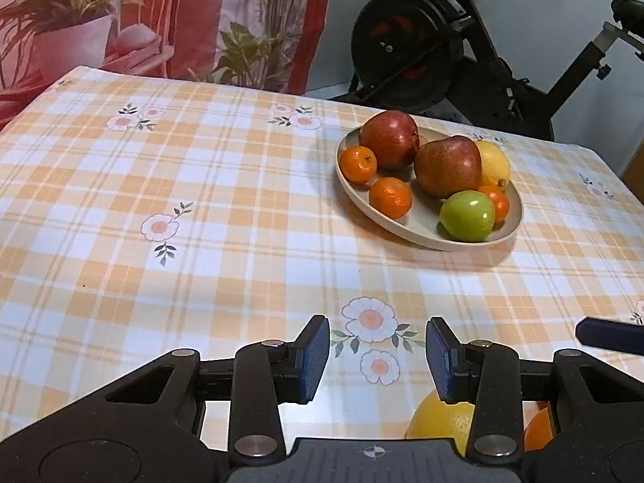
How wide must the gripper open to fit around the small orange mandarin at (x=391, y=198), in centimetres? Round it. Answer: 4 centimetres.
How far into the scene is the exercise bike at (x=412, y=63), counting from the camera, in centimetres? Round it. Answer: 139 centimetres.
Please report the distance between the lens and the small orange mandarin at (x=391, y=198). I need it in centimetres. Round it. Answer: 35 centimetres.
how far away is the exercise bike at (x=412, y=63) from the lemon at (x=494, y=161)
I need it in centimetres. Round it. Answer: 112 centimetres.
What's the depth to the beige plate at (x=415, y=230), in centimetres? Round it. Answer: 36 centimetres.
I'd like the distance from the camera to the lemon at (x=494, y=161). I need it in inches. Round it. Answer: 16 inches.
